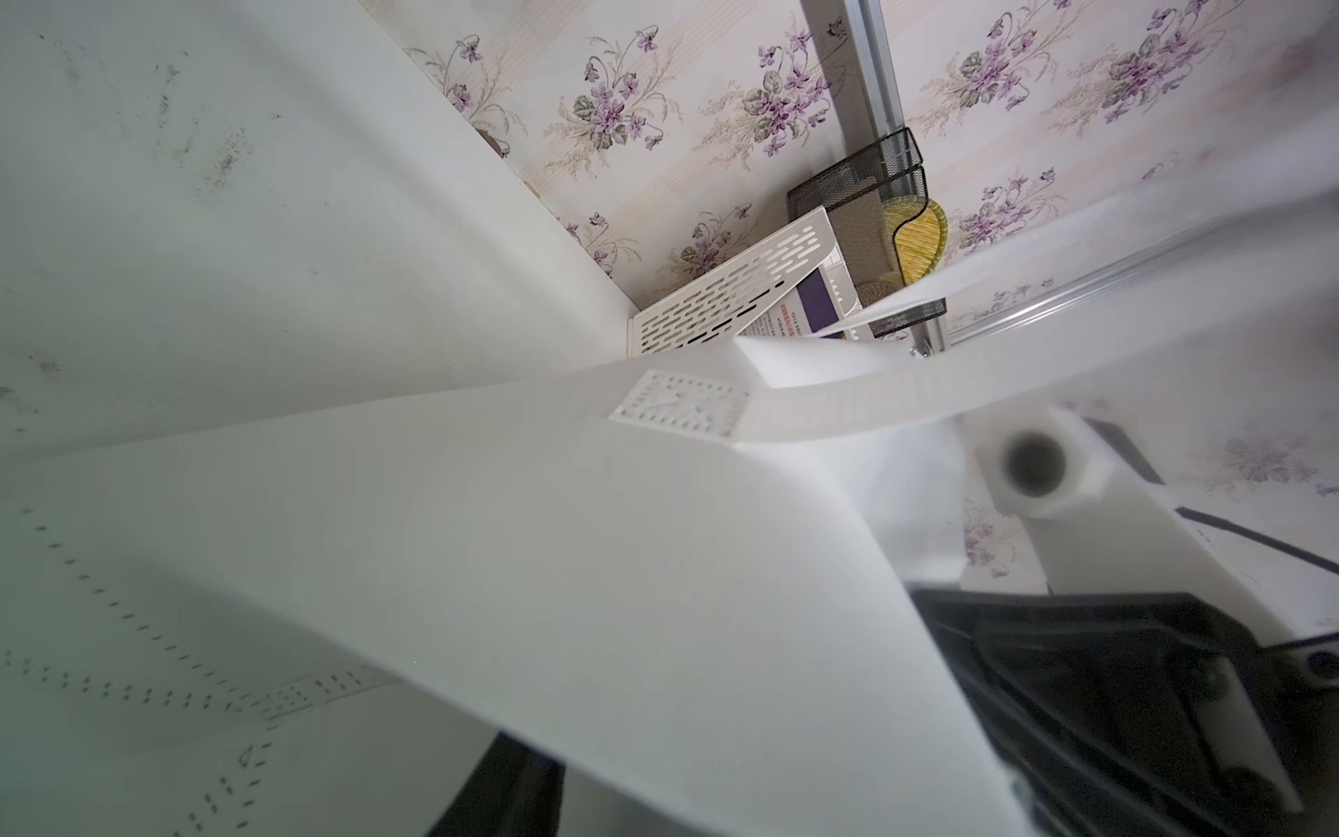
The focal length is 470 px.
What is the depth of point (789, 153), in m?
0.605
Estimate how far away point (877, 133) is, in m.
0.550
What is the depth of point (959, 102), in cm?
57.8
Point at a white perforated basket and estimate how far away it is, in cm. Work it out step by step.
Pixel: (727, 298)
Endpoints: (628, 335), (842, 258)
Apparent span = √((842 − 628)² + (335 − 258)²) = 227 px
Real span ≈ 28.5 cm
Distance from the camera = focal length × real span ÷ apparent span = 470 × 28.5 ÷ 227 = 59.0 cm
